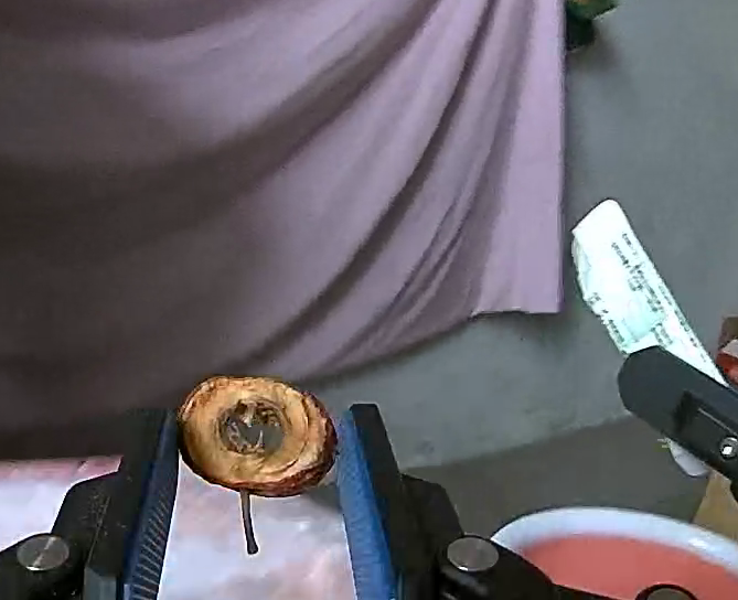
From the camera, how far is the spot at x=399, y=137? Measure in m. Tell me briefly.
Maybe 1.245 m.
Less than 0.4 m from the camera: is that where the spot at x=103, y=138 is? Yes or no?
No.
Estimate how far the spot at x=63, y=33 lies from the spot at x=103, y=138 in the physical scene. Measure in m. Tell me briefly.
It comes to 0.176 m.
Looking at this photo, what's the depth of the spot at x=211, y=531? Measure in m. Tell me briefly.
0.343 m from the camera.
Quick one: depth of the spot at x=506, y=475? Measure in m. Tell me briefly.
Close to 1.654 m.
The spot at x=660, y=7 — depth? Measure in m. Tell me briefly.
That's 1.717 m.
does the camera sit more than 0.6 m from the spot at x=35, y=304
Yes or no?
Yes.
